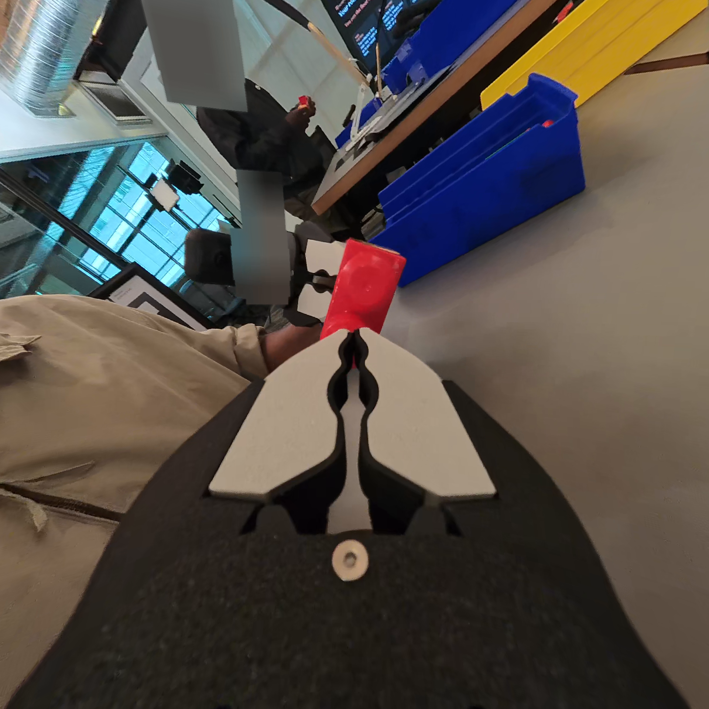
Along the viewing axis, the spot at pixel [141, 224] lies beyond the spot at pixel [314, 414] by 417.2 centimetres.
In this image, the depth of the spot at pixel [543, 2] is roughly 53.4 centimetres.
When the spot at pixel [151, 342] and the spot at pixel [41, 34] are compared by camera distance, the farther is the spot at pixel [41, 34].
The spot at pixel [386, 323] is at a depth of 46.9 centimetres.
